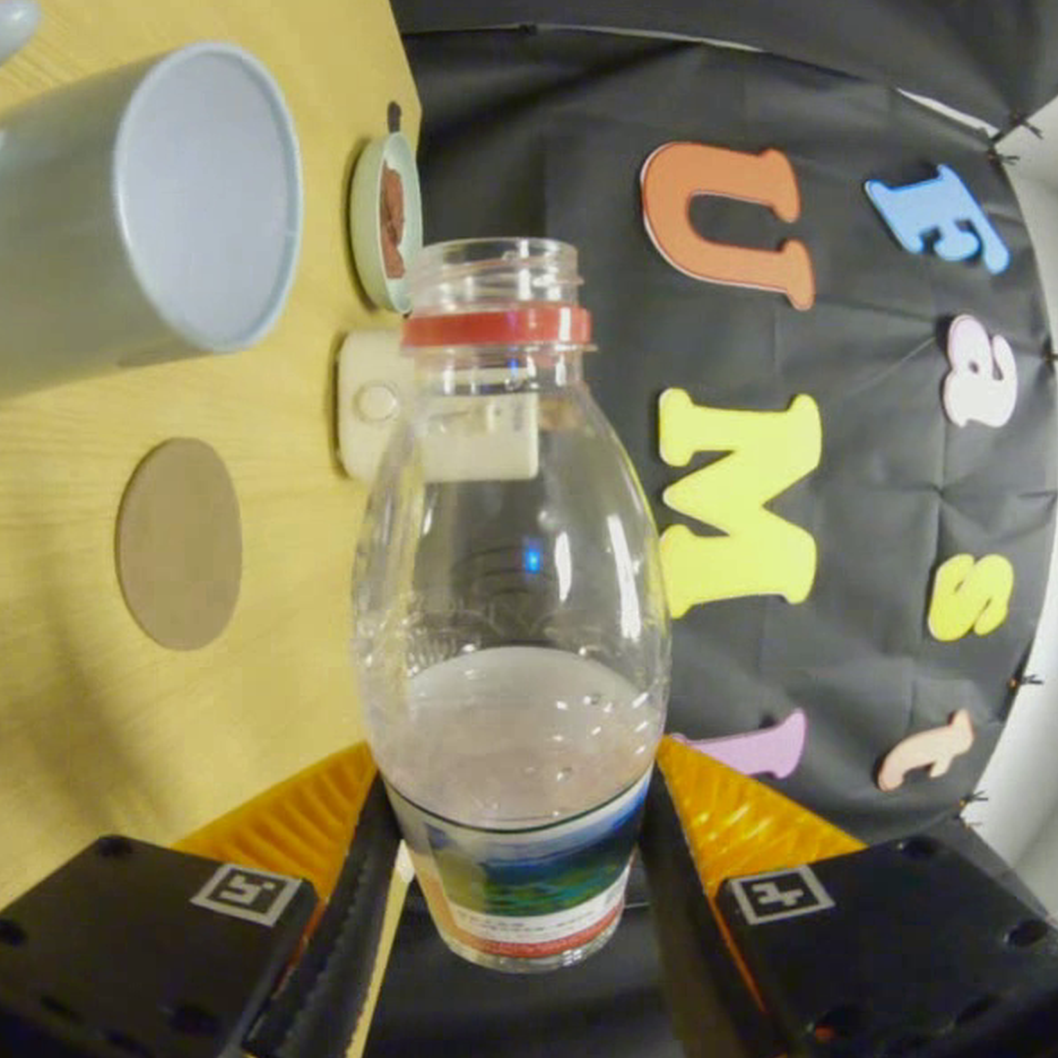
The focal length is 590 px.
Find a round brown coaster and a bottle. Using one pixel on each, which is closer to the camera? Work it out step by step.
Round brown coaster: at (180, 544), depth: about 25.1 cm
Bottle: at (510, 589), depth: about 9.0 cm
Depths: 9.0 < 25.1
Closer: bottle
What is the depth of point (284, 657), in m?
0.347
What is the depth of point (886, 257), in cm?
82.3
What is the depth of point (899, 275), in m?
0.830
